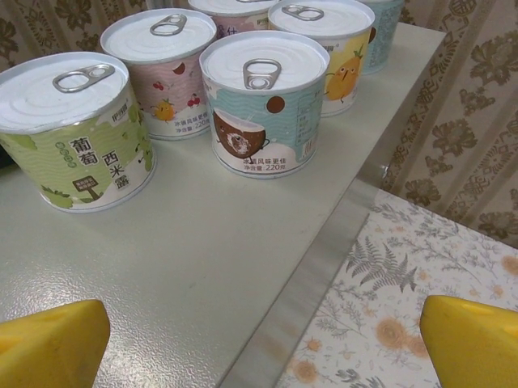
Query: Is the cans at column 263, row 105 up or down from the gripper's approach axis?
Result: up
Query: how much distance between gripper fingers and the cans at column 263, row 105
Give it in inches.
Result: 4.3 inches
